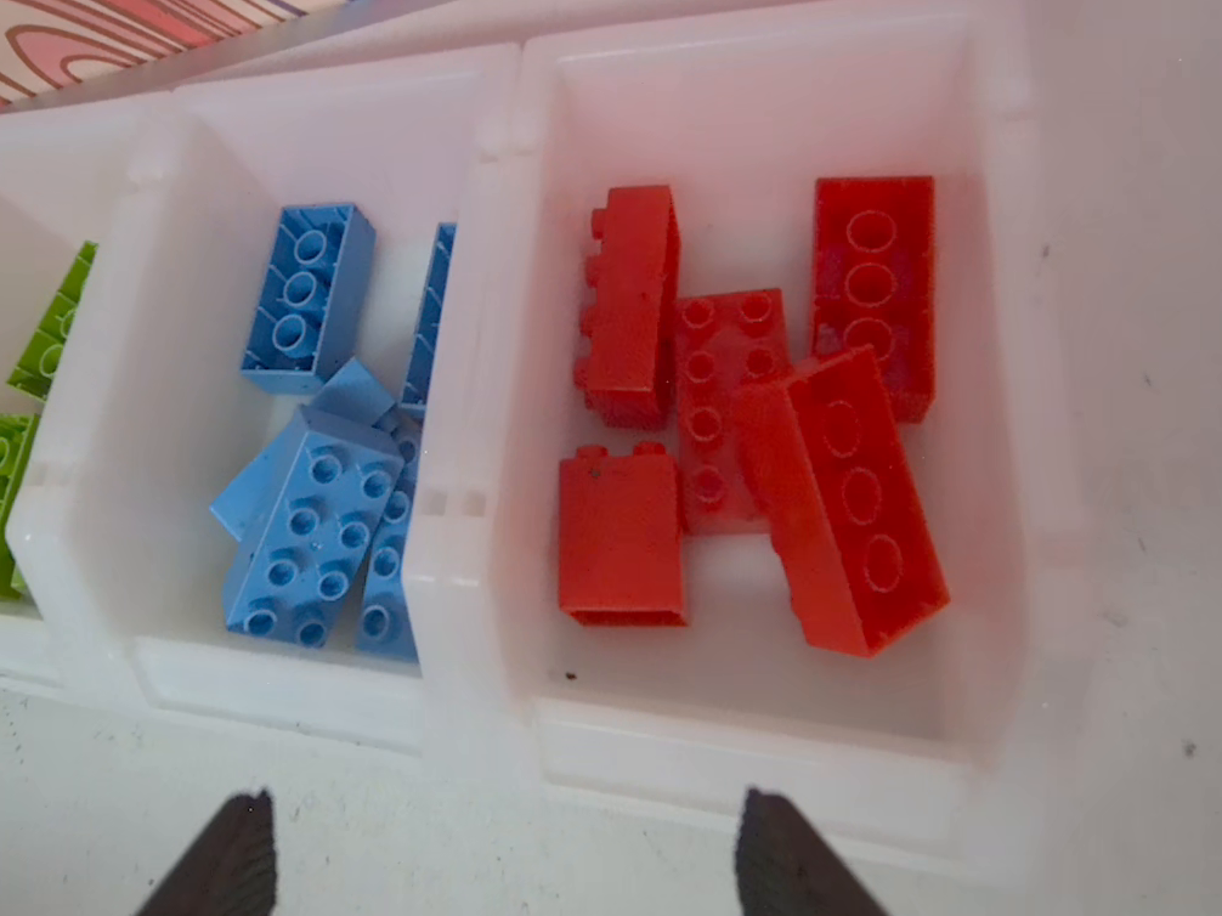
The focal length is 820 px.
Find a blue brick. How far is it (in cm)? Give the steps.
Position in the image: (324, 239)
Edge pixels: (288, 393), (333, 206)
Size in pixels = sqrt((333 - 288)^2 + (393 - 206)^2) = 192 px
Actual size ≈ 6.8 cm
Depth = focal length * actual size / size in pixels = 820 * 6.8 / 192 = 29.0 cm
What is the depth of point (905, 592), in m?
0.20
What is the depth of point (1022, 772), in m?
0.15
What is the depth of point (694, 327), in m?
0.24
